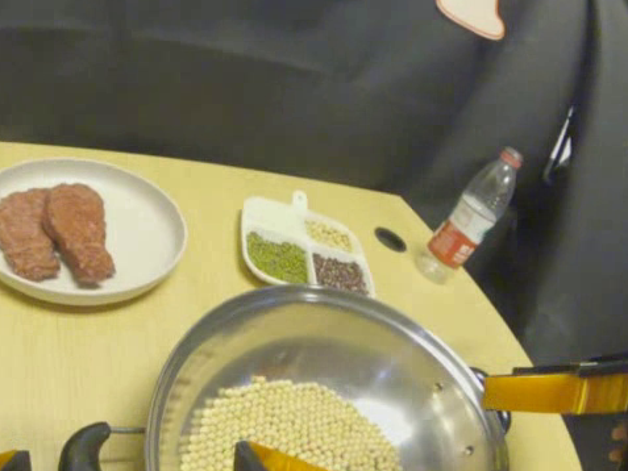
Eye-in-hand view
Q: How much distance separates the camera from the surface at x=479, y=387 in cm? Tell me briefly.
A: Somewhere near 32.9 cm.
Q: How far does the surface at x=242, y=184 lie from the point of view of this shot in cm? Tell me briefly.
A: Looks like 59.5 cm.
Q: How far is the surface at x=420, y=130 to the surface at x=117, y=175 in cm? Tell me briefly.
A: Roughly 60.3 cm in a straight line.
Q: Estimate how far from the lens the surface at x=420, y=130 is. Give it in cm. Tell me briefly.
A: 80.9 cm from the camera.
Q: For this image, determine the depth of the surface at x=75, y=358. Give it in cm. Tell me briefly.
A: Estimated at 25.6 cm.
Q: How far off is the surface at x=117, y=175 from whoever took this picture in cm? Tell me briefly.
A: 42.7 cm, roughly.
